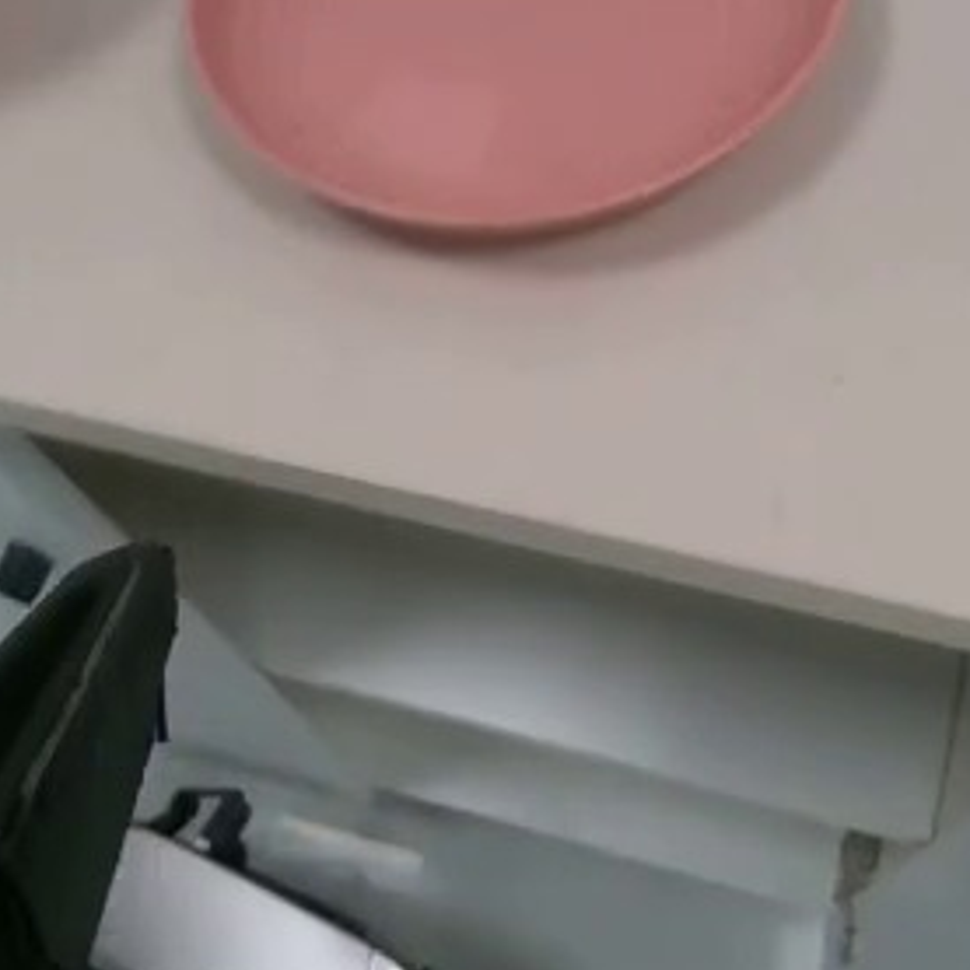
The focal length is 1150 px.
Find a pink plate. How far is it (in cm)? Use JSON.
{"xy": [477, 106], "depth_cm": 32.0}
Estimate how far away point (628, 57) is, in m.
0.323
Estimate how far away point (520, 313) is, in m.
0.290
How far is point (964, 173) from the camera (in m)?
0.301
